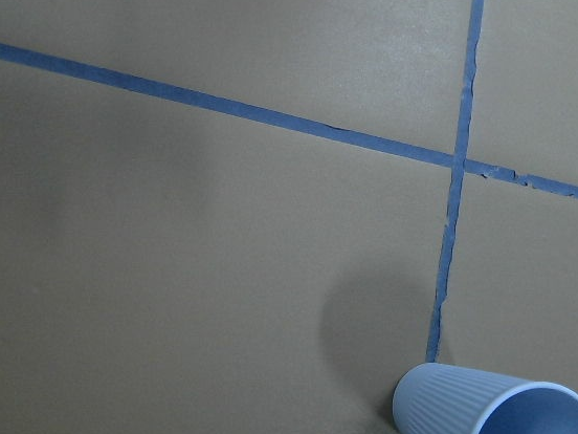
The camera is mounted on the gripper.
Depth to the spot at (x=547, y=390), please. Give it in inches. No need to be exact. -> 10 inches
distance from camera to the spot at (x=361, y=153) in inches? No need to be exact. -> 13 inches
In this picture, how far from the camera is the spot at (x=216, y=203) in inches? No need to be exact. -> 13 inches
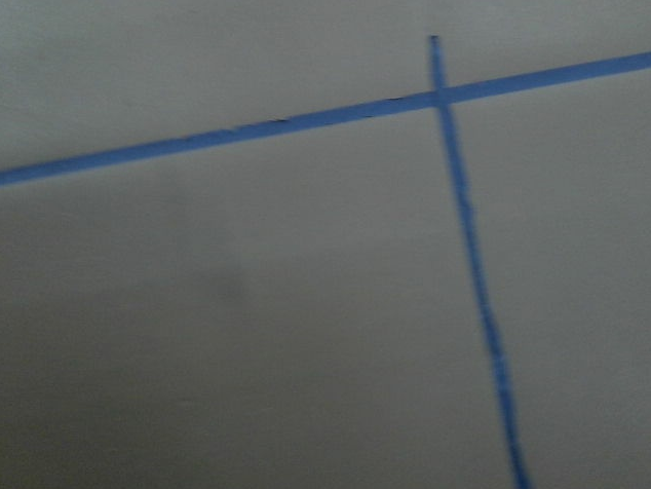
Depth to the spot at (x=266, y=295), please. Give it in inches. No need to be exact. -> 12 inches
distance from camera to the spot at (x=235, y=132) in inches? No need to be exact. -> 12 inches
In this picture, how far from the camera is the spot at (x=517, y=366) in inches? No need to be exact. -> 12 inches
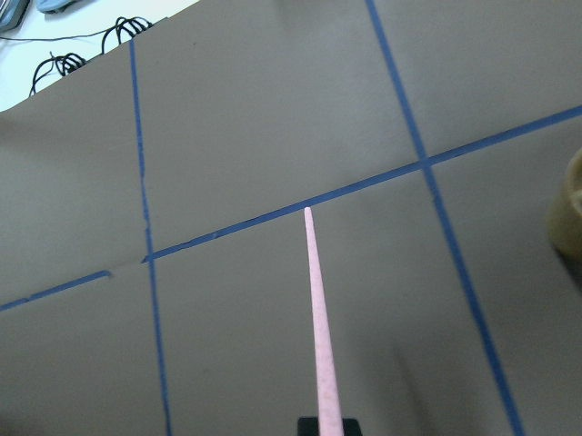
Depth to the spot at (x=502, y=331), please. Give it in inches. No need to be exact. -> 16 inches
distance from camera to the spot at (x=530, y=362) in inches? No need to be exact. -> 16 inches
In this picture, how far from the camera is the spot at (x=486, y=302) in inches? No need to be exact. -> 17 inches
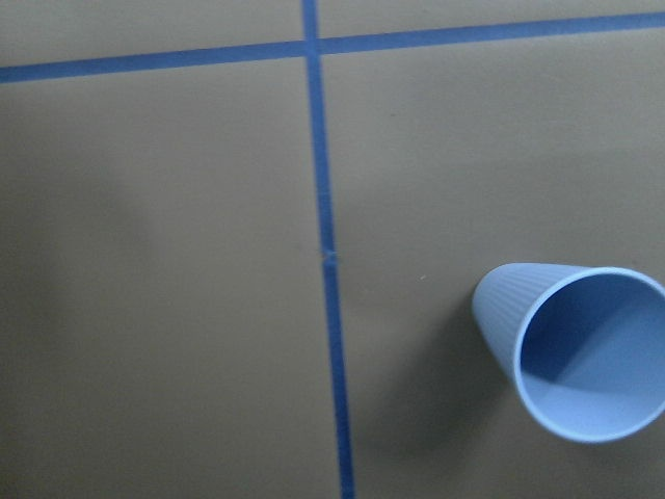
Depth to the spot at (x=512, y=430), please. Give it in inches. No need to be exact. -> 13 inches
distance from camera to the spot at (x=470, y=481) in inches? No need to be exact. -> 13 inches
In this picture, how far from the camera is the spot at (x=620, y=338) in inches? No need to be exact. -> 10 inches
